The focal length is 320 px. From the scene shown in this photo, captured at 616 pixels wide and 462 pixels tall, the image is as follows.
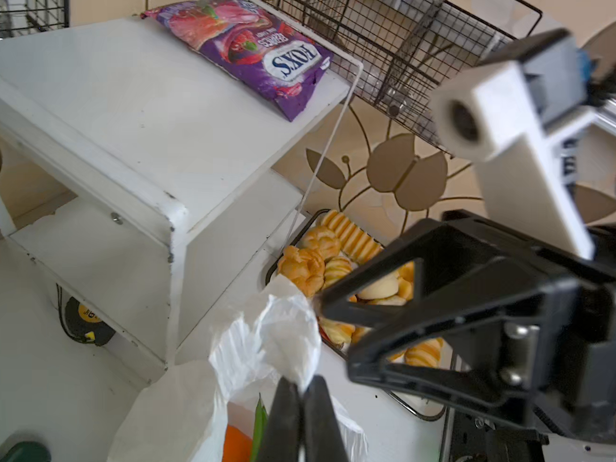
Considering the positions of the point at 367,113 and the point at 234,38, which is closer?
the point at 234,38

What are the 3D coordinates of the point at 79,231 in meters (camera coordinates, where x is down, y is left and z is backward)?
(0.000, 0.243, -0.331)

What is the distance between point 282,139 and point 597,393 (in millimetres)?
225

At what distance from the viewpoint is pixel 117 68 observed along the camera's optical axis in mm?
236

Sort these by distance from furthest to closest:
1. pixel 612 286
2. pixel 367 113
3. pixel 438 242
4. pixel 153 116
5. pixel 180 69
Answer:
pixel 367 113 → pixel 180 69 → pixel 153 116 → pixel 438 242 → pixel 612 286

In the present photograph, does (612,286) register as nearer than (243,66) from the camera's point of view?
Yes

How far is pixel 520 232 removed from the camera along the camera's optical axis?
0.524 feet

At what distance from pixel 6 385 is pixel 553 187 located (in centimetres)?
54.0

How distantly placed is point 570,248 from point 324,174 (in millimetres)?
582

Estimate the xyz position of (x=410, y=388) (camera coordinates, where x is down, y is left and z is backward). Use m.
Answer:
(0.064, -0.045, -0.144)

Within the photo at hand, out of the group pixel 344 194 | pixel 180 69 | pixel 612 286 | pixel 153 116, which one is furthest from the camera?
pixel 344 194

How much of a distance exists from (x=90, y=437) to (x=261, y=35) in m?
0.45

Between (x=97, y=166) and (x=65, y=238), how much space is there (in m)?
0.23

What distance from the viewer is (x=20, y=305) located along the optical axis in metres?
0.42

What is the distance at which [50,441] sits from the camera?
0.35 m

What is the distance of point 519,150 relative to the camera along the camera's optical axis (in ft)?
0.42

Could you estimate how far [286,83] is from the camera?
0.28 m

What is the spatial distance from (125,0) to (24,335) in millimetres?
461

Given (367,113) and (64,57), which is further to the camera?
(367,113)

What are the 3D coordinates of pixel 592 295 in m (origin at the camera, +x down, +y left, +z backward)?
(0.022, -0.105, -0.120)

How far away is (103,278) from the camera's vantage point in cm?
31.3

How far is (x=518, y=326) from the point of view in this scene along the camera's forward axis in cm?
12.5

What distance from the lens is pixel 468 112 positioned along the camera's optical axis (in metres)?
0.13
